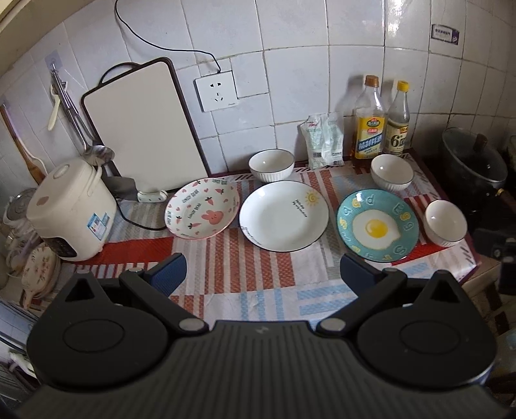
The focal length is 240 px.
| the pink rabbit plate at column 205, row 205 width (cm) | 20.1 |
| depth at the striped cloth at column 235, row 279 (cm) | 48.0 |
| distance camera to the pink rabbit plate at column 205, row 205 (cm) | 62.7 |
